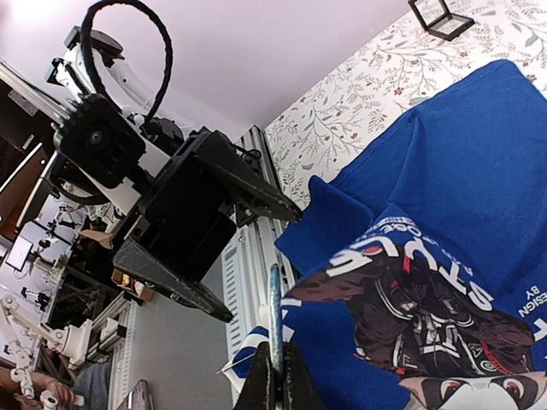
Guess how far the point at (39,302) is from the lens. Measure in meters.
Somewhere near 2.457 m.
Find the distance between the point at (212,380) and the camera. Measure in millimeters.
Roughly 342 mm from the viewpoint.
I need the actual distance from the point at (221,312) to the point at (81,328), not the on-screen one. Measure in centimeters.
About 94.4 cm apart.
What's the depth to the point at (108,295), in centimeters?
275.8 cm or so.
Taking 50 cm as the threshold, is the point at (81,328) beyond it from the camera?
Yes
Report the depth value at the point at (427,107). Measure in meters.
0.343 m.
